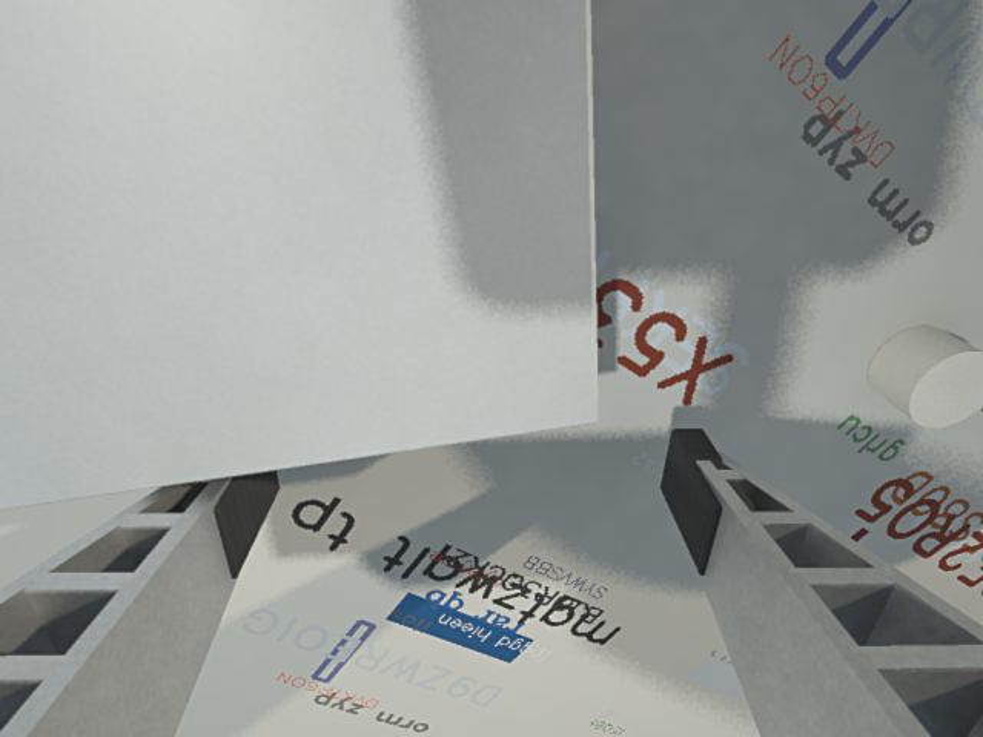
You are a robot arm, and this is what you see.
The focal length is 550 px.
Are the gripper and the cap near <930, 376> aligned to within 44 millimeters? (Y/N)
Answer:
N
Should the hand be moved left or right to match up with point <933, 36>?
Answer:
Confirmed: right.
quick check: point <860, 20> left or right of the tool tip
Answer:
Looks like right.
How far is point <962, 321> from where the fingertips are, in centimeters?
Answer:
Around 11.7 centimeters to point <962, 321>.
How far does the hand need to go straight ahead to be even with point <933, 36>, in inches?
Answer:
That'd be 0.6 inches.
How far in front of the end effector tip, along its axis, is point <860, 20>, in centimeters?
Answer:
It's 1.3 centimeters.
